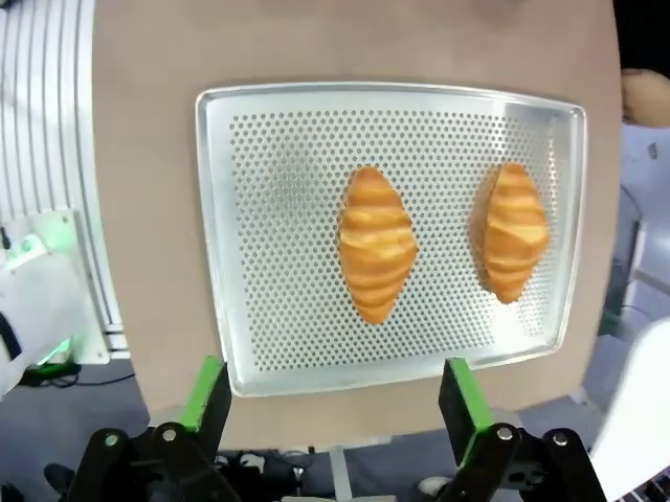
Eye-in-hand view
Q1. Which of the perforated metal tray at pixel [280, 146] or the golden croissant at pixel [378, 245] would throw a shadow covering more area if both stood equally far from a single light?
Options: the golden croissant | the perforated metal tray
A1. the perforated metal tray

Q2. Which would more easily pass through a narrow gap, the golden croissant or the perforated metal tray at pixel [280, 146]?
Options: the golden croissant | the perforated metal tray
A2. the golden croissant

